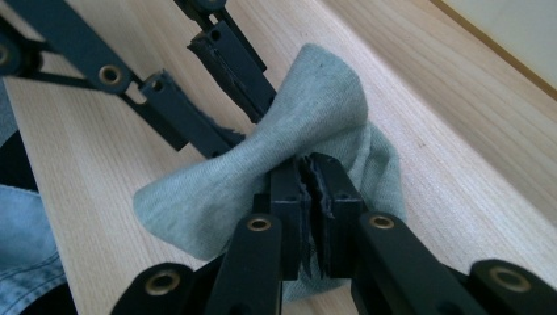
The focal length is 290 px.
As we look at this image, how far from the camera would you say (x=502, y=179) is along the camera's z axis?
0.376 feet

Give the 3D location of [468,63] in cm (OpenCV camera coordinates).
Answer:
(9.0, -4.5, 13.3)

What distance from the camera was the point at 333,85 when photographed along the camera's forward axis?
0.239 feet

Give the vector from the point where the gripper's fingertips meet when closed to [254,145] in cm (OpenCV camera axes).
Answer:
(-1.5, -1.2, -3.9)

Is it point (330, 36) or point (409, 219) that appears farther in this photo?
point (330, 36)

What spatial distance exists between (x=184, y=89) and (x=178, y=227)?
0.302ft

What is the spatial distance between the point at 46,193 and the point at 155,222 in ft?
0.327

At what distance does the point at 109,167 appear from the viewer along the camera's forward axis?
0.137 metres

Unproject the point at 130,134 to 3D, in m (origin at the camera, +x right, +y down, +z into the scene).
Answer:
(-0.073, -0.012, 0.141)

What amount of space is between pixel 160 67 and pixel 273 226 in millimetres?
128

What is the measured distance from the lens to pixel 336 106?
0.074 meters

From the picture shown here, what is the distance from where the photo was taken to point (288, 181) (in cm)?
7.1

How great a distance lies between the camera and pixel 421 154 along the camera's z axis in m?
0.122

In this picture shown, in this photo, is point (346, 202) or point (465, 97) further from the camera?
point (465, 97)

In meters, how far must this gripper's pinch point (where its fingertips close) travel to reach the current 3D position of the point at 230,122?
0.047

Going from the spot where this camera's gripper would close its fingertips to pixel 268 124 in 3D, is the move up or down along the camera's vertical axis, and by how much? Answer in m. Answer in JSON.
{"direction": "up", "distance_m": 0.017}

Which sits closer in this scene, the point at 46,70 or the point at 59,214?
the point at 59,214

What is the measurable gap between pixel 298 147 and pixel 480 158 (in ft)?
0.295

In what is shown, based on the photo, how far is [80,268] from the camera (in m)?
0.122

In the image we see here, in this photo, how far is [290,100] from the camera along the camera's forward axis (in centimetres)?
7.5

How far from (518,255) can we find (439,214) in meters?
0.030

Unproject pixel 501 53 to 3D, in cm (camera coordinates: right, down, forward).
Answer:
(10.3, -4.9, 13.1)

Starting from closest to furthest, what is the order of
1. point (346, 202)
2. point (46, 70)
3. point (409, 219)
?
point (346, 202)
point (409, 219)
point (46, 70)

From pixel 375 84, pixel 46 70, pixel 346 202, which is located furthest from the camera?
pixel 46 70

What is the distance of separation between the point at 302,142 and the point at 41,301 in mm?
200

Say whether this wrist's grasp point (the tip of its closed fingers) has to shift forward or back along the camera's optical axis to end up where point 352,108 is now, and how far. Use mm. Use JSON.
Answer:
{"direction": "back", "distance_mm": 36}

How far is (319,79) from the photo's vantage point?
7.4 centimetres
